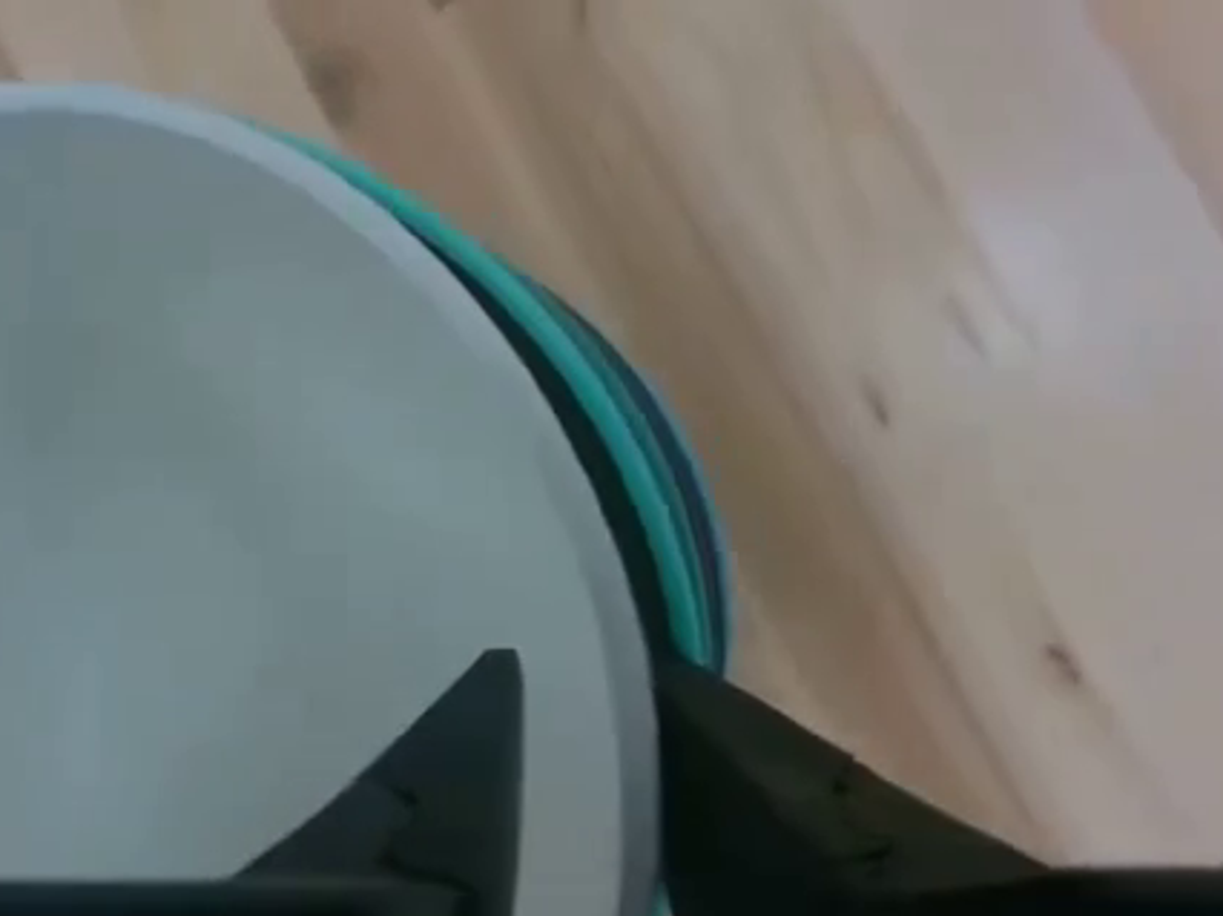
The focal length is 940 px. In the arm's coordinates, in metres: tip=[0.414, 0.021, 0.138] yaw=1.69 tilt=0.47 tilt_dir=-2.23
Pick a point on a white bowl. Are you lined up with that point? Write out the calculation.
White bowl: at (87, 547)
Where the gripper would land: (718, 574)
Error right in the image ≈ -0.090 m
Error up in the image ≈ 0.012 m
Image right, in the arm's axes = (cos(yaw), sin(yaw)) = (cos(1.69), sin(1.69)) = (-0.119, 0.993)
Image up, in the arm's axes = (-sin(yaw), cos(yaw)) = (-0.993, -0.119)
Move = error right × image right + error up × image up = -0.090 × (-0.119, 0.993) + 0.012 × (-0.993, -0.119) = (-0.001, -0.091) m
Target = tip + move = (0.414, 0.021) + (-0.001, -0.091) = (0.413, -0.070) m
Distance to move = √((-0.001)² + (-0.091)²) = 0.091 m
Lined up (within 0.02 m)? 0.091 ≥ 0.02, so no
